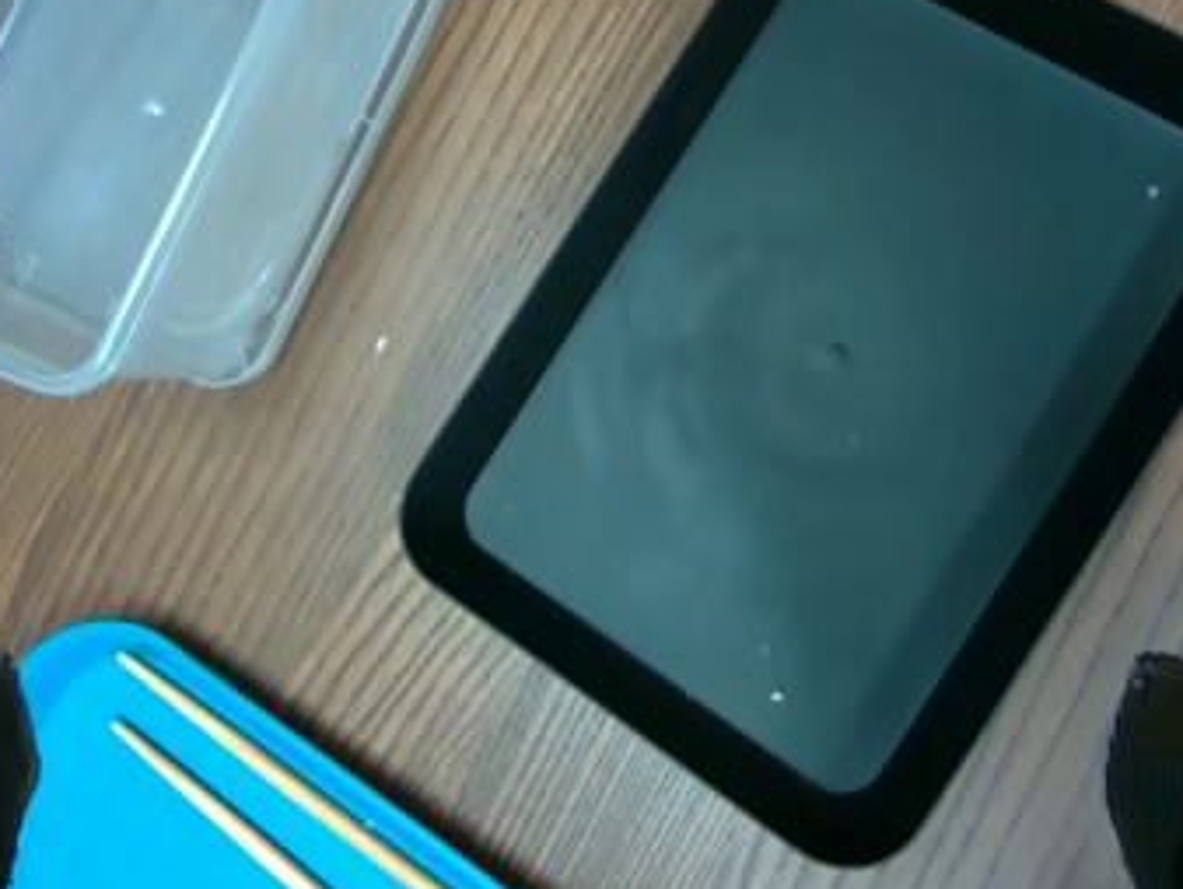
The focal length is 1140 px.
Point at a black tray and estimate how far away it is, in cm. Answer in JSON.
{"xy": [960, 236], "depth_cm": 38.4}
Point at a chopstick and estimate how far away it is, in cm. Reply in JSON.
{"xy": [204, 719], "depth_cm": 41.0}
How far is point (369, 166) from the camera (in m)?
0.434
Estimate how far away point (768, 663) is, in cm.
37.9
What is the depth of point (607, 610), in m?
0.392
